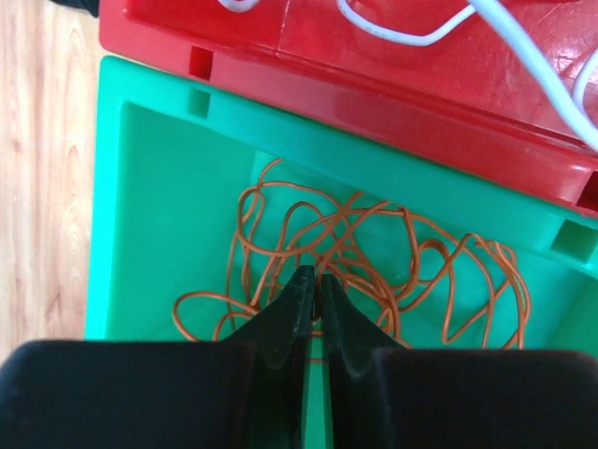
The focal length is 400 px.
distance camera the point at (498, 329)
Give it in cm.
The depth is 15.7 centimetres.
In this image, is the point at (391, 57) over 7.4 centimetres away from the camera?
Yes
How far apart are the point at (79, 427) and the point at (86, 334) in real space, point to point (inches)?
Roughly 5.2 inches in a straight line.
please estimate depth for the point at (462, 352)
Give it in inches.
It's 1.3 inches away.
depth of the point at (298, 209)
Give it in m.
The camera is 0.181 metres from the point at (298, 209).
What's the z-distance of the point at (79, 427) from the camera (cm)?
Maybe 3.1 centimetres.
